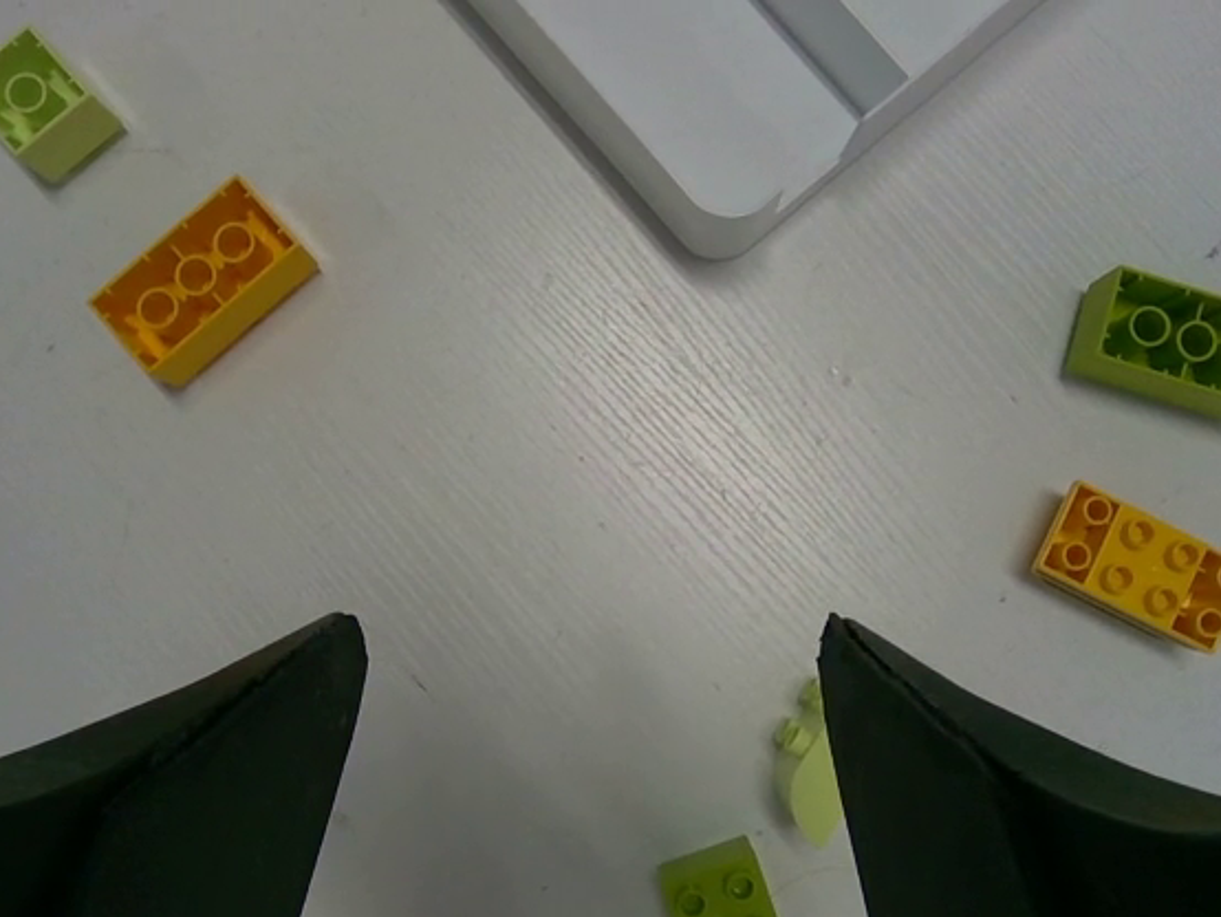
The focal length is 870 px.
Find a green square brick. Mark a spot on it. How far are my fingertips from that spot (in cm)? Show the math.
Where the fingertips would meet: pixel (589, 638), depth ≈ 14.9 cm
Green square brick: pixel (49, 122), depth ≈ 28.3 cm
Forward = object depth − fingertip depth = 28.3 − 14.9 = 13.4 cm
Right of the fingertips ≈ -18.5 cm
Down from the fingertips ≈ -15.6 cm
Distance = √(forward² + right² + down²) = √(13.4² + (-18.5)² + (-15.6)²) = 27.7 cm
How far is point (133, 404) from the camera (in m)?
0.292
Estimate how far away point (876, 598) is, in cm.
29.1
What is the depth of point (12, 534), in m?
0.290
